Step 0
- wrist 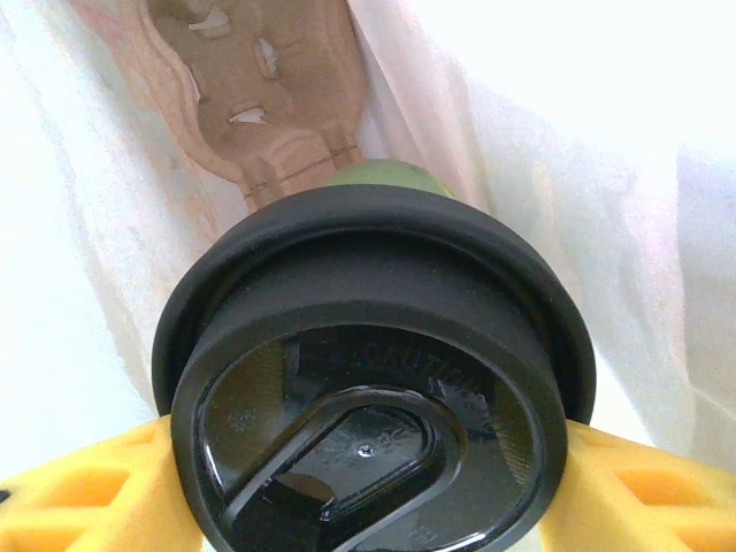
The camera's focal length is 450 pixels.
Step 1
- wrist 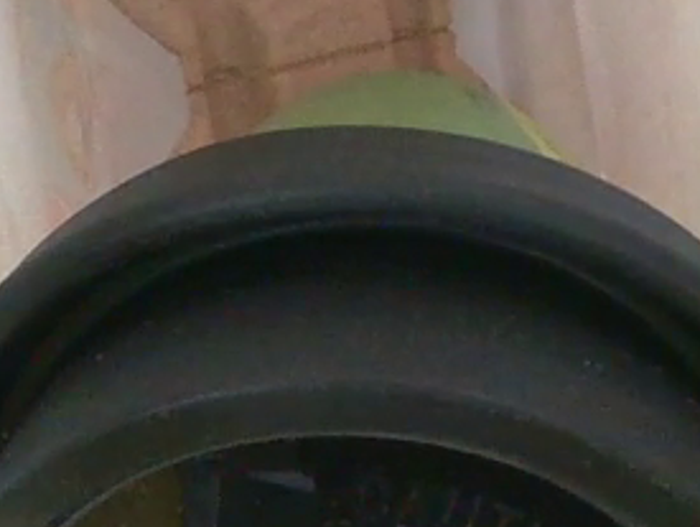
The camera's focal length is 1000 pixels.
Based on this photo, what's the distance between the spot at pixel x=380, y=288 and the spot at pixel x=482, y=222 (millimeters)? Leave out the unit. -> 9
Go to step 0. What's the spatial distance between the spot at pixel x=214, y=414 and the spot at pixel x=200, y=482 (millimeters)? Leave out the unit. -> 16
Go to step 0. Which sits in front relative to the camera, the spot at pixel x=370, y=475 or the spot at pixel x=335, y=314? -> spot at pixel x=335, y=314
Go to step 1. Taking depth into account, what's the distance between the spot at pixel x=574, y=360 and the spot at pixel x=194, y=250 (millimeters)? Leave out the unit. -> 30
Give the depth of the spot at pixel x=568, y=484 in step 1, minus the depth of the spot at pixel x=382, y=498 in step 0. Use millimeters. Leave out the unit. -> -22
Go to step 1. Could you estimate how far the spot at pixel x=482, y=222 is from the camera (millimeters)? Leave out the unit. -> 74
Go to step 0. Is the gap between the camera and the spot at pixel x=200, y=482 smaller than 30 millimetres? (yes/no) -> no
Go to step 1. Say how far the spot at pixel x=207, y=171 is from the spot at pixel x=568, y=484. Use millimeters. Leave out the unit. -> 37
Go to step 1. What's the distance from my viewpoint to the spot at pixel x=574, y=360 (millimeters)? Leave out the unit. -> 71
